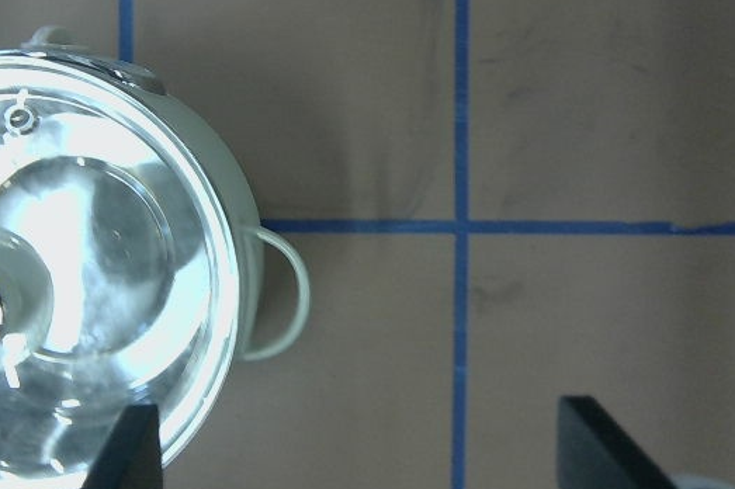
On which side, left or right, of the fingers is the lid?
Answer: Left.
how far in front of the tool tip is the lid, along the approach
[m]
Answer: 0.175 metres.
